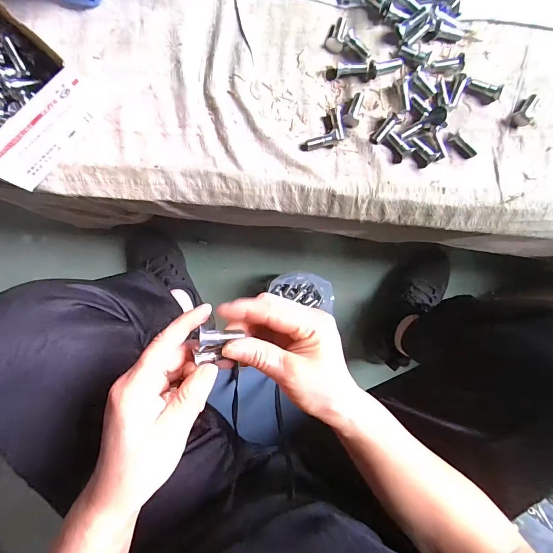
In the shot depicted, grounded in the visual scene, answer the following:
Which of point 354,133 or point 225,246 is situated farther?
point 225,246

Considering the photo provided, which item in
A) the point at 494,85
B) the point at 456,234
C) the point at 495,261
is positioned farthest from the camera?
the point at 495,261

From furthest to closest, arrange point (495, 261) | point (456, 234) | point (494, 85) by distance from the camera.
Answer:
point (495, 261) → point (456, 234) → point (494, 85)

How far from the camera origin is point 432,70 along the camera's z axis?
40.3cm

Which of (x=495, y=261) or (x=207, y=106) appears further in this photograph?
(x=495, y=261)

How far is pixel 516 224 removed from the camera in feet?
1.375

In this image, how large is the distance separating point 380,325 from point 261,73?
18.95 inches

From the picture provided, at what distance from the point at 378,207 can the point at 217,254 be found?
1.252 ft

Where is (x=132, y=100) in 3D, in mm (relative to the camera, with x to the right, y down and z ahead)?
(-167, -204, 399)

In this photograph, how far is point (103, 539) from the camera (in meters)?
0.217

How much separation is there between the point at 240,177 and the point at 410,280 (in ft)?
1.285

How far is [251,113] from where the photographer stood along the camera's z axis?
1.307 ft

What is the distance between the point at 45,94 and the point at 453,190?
1.420ft

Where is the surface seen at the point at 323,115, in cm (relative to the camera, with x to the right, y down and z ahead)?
(5.6, -18.9, 40.4)

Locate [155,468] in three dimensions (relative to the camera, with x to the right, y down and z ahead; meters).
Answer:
(-0.079, 0.126, 0.226)

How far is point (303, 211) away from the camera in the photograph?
0.419 m

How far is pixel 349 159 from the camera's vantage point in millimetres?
400

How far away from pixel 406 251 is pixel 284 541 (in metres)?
0.523

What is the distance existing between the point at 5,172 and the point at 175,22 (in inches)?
9.97

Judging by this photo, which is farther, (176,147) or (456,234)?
(456,234)

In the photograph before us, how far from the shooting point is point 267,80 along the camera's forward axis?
1.316ft

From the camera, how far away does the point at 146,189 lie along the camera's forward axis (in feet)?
1.326

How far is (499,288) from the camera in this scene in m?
0.660
